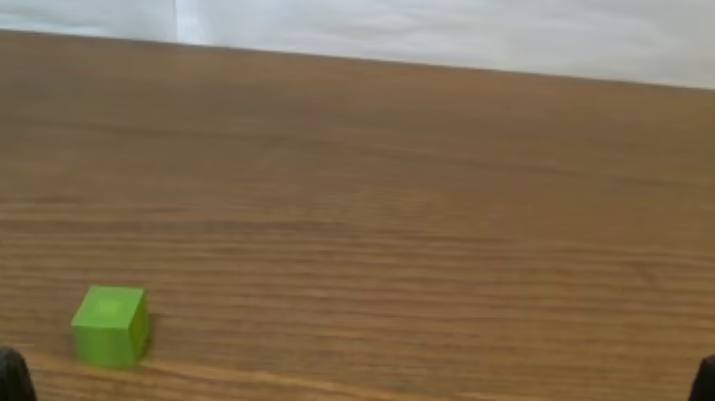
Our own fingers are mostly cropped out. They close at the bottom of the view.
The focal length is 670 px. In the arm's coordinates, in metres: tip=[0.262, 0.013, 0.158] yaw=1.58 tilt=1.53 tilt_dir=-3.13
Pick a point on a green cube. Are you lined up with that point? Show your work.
Green cube: pixel (111, 324)
Spot straight below the gripper: below the picture
Gap right in the picture ≈ -0.110 m
Gap up in the picture ≈ 0.157 m
Picture right, in the arm's axes = (cos(yaw), sin(yaw)) = (cos(1.58), sin(1.58)) = (-0.009, 1.000)
Picture up, in the arm's axes = (-sin(yaw), cos(yaw)) = (-1.000, -0.009)
Move = gap right × picture right + gap up × picture up = -0.110 × (-0.009, 1.000) + 0.157 × (-1.000, -0.009) = (-0.156, -0.111) m
Target = tip + move = (0.262, 0.013) + (-0.156, -0.111) = (0.106, -0.098) m
Distance to move = √((-0.156)² + (-0.111)²) = 0.191 m
Lined up (within 0.02 m)? 0.191 ≥ 0.02, so no
